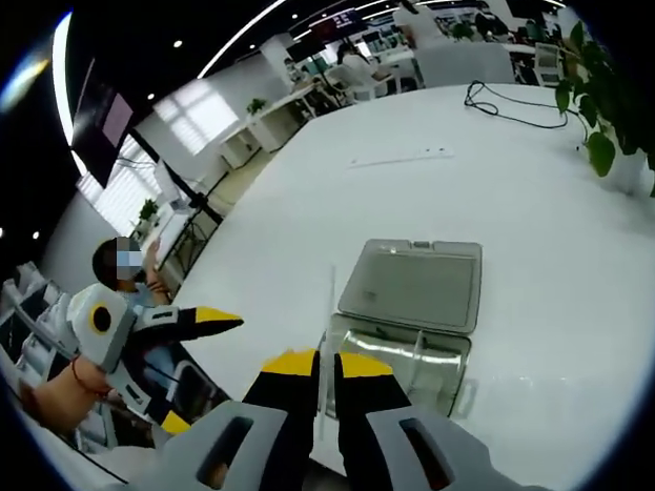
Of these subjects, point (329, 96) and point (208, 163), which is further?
point (208, 163)

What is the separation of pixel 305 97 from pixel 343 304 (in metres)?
4.193

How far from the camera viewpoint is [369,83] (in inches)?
61.91

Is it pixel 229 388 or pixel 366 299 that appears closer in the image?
pixel 366 299

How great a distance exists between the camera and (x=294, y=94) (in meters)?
3.181

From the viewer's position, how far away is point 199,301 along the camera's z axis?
0.512m

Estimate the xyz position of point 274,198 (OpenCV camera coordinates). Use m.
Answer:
(-0.157, -0.142, 0.643)

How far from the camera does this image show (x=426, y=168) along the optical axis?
0.402m

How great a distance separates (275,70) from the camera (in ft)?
15.640

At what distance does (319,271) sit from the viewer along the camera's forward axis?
1.215ft

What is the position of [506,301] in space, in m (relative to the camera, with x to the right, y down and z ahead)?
(0.210, 0.063, 0.193)

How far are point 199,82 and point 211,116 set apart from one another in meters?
1.087

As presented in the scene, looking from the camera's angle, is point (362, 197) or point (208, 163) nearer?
point (362, 197)

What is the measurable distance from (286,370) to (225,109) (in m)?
5.925

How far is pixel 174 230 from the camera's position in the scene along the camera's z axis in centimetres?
70.4

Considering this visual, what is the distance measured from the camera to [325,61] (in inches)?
105.46

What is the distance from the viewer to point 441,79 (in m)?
0.670

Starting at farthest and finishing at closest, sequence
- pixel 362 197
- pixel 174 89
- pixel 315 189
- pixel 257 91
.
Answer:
1. pixel 257 91
2. pixel 174 89
3. pixel 315 189
4. pixel 362 197

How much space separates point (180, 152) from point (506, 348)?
5411 millimetres

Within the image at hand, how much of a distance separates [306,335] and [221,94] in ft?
19.732

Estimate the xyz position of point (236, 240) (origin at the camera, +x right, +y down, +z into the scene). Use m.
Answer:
(-0.263, -0.016, 0.605)

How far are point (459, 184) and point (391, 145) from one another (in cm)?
24.8

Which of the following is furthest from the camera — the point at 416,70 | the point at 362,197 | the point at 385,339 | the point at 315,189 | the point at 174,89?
the point at 174,89
